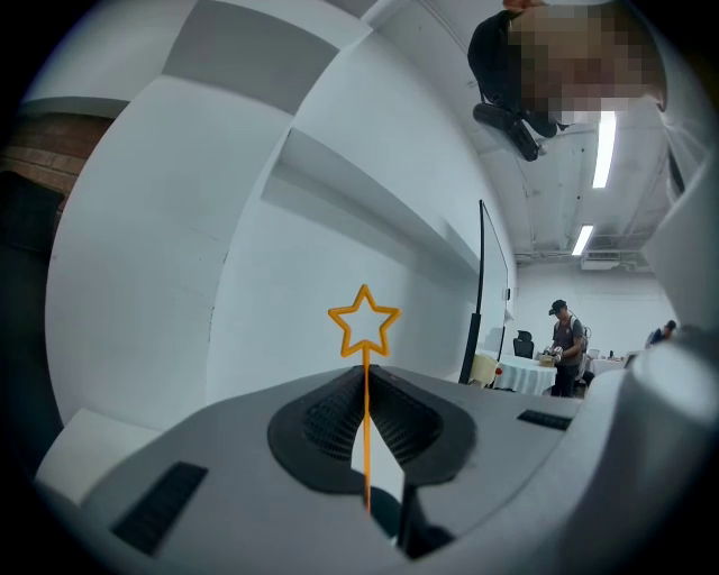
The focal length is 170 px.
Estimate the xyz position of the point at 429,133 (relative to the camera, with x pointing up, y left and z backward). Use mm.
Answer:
(889, -396, -752)

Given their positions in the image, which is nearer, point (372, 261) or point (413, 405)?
point (413, 405)

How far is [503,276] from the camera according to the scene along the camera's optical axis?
117.8 cm

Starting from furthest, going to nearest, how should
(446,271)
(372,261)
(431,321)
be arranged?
(446,271) → (431,321) → (372,261)

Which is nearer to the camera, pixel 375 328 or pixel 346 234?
pixel 346 234

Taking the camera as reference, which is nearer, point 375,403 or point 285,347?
point 375,403

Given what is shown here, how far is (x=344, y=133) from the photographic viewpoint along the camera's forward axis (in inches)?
15.96

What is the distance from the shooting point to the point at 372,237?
0.68m

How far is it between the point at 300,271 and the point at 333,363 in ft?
1.13

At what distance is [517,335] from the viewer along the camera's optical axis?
3.28m

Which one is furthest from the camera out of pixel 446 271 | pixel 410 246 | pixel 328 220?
pixel 446 271

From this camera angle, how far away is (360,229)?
638 millimetres

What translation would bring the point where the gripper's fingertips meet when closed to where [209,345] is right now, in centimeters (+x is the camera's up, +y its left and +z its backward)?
(-4.9, 26.5, -11.0)

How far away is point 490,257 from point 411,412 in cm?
96.5

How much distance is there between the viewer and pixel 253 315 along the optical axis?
1.377 ft

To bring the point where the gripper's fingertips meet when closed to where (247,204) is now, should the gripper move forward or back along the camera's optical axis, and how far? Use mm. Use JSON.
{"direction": "forward", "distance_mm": 157}

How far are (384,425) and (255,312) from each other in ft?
1.51

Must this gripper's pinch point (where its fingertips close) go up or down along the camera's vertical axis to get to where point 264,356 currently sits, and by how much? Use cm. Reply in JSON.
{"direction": "down", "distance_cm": 15.7}

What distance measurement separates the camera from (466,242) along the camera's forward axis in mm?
960

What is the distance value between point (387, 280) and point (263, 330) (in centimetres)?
51.3

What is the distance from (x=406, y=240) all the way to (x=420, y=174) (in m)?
0.32

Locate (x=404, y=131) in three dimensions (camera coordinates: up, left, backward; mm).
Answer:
(693, -195, -599)

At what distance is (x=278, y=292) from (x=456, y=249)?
86.6 cm

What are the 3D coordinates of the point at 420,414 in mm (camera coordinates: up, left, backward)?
(-56, -25, -61)

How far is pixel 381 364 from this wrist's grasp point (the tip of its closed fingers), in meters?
0.69

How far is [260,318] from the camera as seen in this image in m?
0.43

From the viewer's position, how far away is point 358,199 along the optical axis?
1.956 ft
